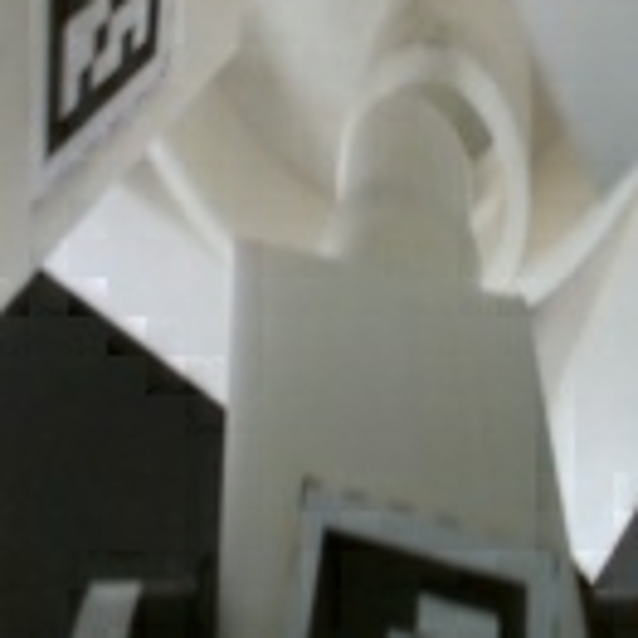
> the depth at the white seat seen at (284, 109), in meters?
Looking through the camera, the white seat seen at (284, 109) is about 0.152 m away.
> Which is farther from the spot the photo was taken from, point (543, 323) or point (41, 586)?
Of point (543, 323) and point (41, 586), the camera is farther from point (41, 586).
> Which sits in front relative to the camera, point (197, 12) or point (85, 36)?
Between point (85, 36) and point (197, 12), the nearer to the camera turns out to be point (85, 36).
